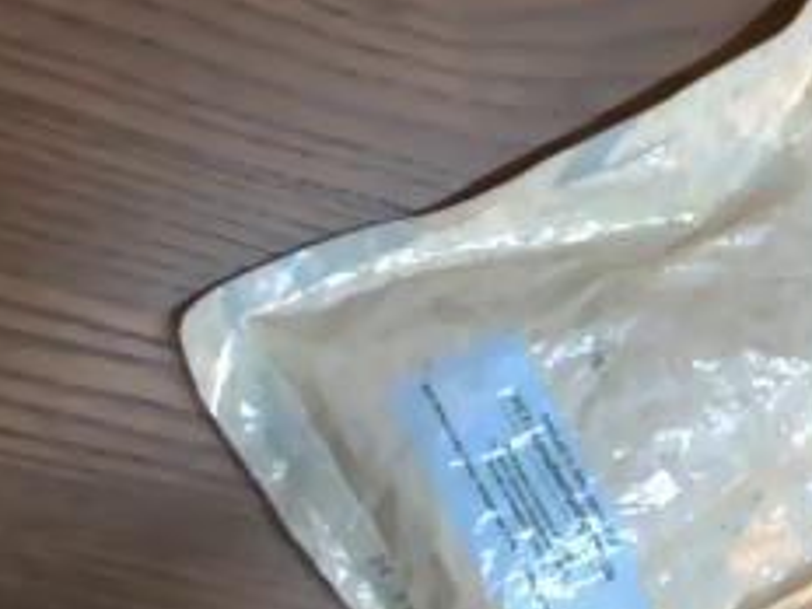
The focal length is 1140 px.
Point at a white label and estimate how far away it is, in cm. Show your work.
Position in the image: (526, 505)
Endpoints: (465, 537), (589, 474)
Span in the image = √((589 − 465)² + (537 − 474)²) = 139 px
Real span ≈ 3.2 cm
Depth = focal length × real span / span in the image = 1140 × 3.2 / 139 = 26.2 cm
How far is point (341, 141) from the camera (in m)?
0.27
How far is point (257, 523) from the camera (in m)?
0.27
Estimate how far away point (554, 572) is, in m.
0.25
